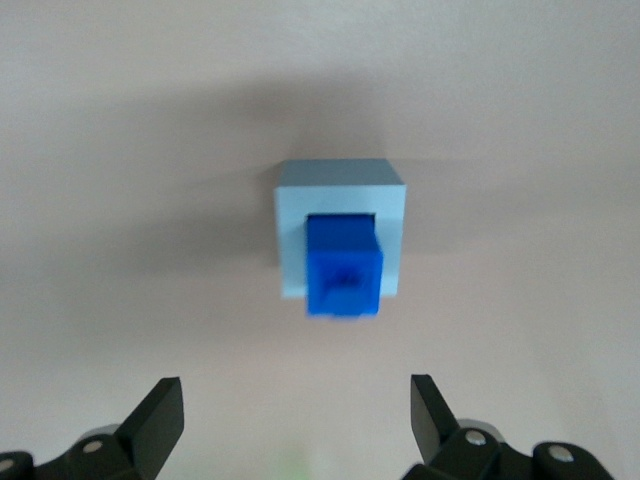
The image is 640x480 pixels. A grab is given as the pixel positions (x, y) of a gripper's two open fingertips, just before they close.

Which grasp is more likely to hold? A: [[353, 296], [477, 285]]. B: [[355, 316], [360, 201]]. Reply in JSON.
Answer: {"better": "B", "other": "finger_hits_object"}

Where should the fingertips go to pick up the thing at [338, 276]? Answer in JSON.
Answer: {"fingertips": [[277, 287], [404, 276]]}

